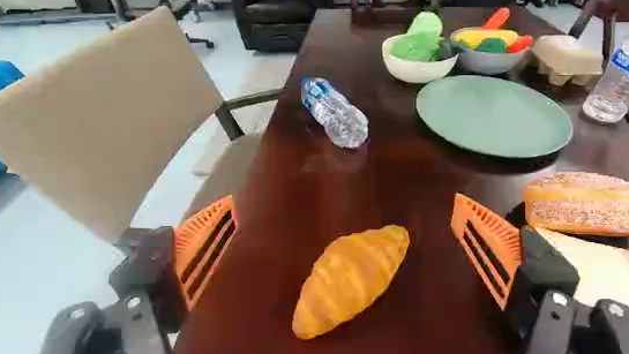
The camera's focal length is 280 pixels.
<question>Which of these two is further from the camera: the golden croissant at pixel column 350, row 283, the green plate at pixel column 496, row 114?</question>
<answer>The green plate</answer>
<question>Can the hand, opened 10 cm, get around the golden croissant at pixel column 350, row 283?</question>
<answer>Yes</answer>
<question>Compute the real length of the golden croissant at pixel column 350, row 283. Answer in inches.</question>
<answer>About 6 in</answer>
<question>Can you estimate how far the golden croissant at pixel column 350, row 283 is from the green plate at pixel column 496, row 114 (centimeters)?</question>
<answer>About 41 cm</answer>
